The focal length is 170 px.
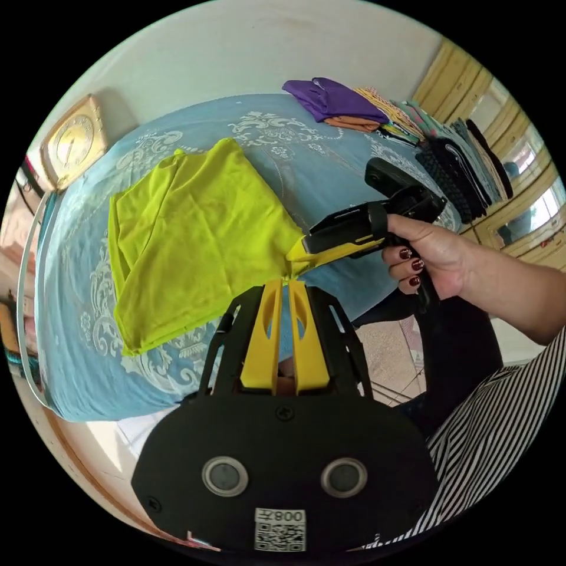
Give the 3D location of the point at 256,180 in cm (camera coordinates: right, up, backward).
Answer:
(-5.3, 20.1, -27.2)

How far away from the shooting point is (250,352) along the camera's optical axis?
2.88 inches

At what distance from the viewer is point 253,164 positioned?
0.336 m

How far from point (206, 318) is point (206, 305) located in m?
0.019

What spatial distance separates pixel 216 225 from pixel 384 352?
3.765 feet

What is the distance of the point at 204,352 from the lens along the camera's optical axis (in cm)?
21.8

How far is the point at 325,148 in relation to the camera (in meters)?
0.396

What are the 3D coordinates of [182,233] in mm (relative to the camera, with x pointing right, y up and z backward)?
(-162, 86, -228)

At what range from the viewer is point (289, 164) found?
35.1 centimetres

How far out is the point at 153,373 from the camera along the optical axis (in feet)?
0.639

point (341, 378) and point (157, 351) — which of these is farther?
point (157, 351)

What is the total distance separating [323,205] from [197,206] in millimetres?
250

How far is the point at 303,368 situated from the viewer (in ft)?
0.219

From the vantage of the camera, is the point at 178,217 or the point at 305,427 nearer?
the point at 305,427

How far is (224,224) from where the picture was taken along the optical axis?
0.821 ft

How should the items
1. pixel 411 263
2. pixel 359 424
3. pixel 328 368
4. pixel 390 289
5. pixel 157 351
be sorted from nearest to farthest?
pixel 359 424
pixel 328 368
pixel 411 263
pixel 157 351
pixel 390 289

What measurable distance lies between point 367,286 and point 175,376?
14.38 inches

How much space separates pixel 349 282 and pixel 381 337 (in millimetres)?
880

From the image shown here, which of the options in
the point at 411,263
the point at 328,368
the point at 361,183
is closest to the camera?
the point at 328,368

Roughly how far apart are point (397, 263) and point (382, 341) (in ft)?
3.286

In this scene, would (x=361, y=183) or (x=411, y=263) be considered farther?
(x=361, y=183)

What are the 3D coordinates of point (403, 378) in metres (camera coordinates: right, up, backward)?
(0.862, -0.656, -0.900)

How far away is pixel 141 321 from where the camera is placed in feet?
0.601
